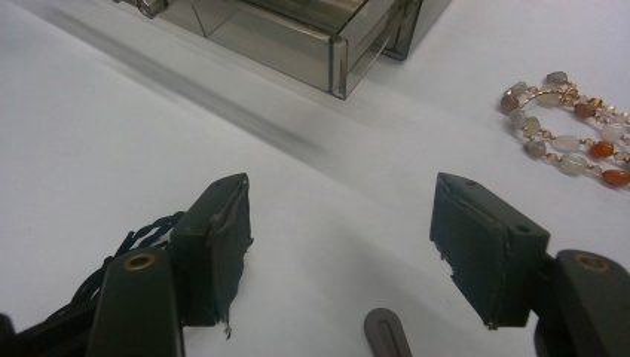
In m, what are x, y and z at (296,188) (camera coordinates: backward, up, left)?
(-0.150, -0.005, 0.008)

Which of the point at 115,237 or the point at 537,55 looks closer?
the point at 115,237

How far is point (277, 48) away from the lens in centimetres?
13.3

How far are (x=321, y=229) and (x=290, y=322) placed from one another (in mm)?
39

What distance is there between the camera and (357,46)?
0.129 meters

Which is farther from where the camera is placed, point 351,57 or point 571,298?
point 351,57

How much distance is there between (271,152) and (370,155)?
49 millimetres

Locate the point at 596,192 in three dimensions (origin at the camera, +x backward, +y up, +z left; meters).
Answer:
(-0.148, -0.007, -0.130)

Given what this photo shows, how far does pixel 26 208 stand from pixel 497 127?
0.757ft

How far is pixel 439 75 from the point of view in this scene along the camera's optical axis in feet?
0.623

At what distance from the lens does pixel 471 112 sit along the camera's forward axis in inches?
6.87

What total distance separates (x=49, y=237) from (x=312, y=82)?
0.131 m

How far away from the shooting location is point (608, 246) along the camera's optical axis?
13.5 centimetres

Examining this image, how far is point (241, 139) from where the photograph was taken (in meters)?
0.165

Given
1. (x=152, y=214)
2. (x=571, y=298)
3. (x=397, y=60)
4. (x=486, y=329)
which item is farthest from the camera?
(x=397, y=60)

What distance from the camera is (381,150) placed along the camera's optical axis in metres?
0.161

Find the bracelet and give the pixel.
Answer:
[569,134]

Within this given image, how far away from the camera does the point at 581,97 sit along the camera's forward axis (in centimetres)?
17.4
